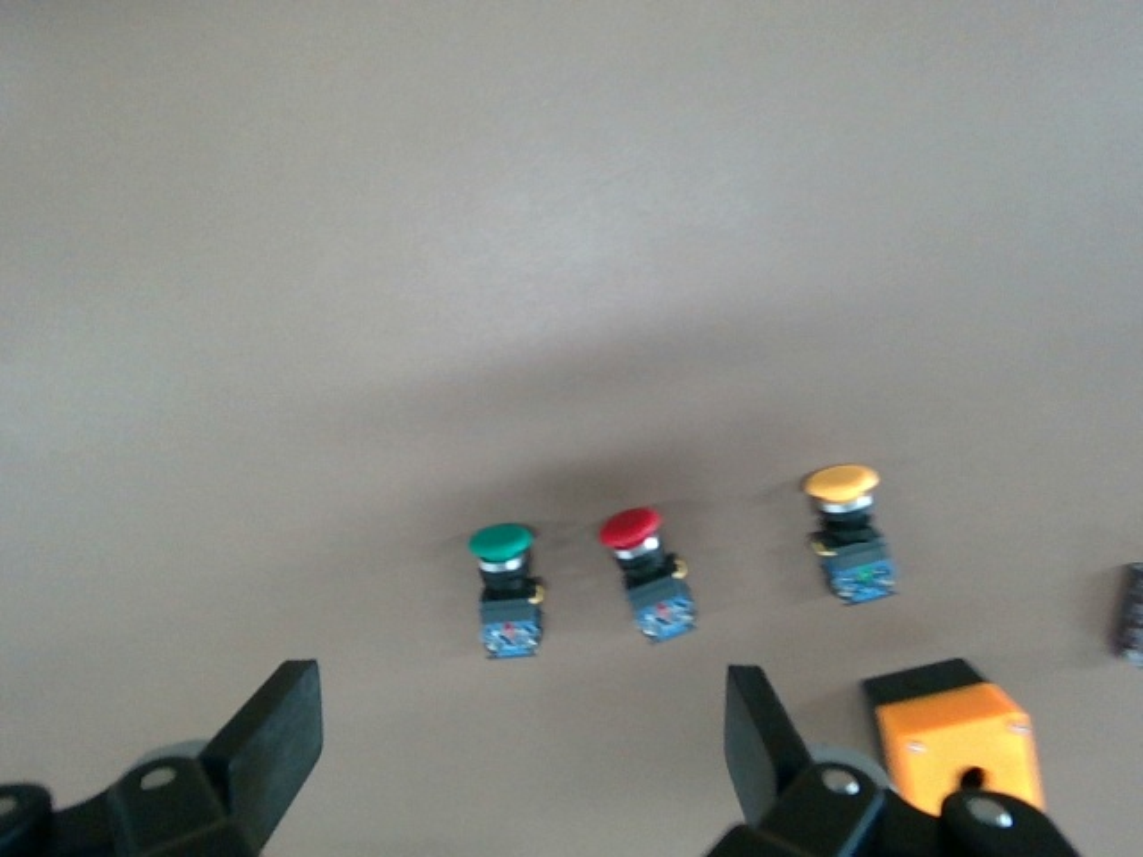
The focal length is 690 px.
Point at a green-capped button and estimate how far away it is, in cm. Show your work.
Position in the image: (497, 543)
Edge pixels: (470, 542), (531, 542)
Size in pixels = 531 − 470 = 61 px
Physical size ≈ 3.8 cm
Depth = focal length × physical size ÷ size in pixels = 690 × 3.8 ÷ 61 = 43.0 cm
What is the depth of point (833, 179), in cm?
39.7
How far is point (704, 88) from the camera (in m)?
0.39
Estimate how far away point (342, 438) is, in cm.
43.2
